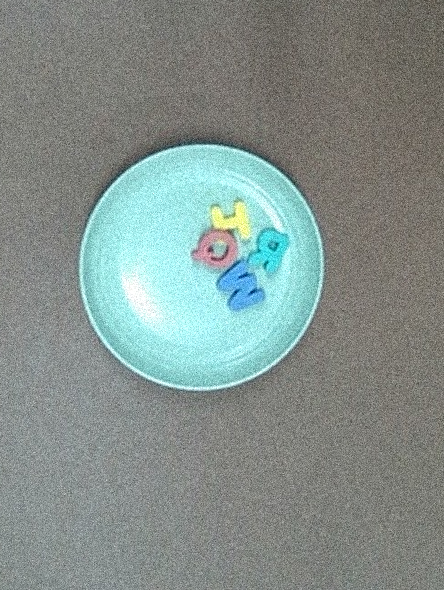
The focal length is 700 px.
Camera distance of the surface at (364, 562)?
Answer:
0.65 m.
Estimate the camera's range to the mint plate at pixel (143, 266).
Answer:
0.58 m.
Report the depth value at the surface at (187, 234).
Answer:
0.58 m.
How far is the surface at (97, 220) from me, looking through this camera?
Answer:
0.55 m.
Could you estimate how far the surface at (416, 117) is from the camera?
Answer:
0.60 m.
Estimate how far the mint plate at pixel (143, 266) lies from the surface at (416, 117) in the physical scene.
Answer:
0.27 m.
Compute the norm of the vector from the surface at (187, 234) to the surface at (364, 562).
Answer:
0.33 m.
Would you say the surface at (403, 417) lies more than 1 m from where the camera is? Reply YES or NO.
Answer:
NO.
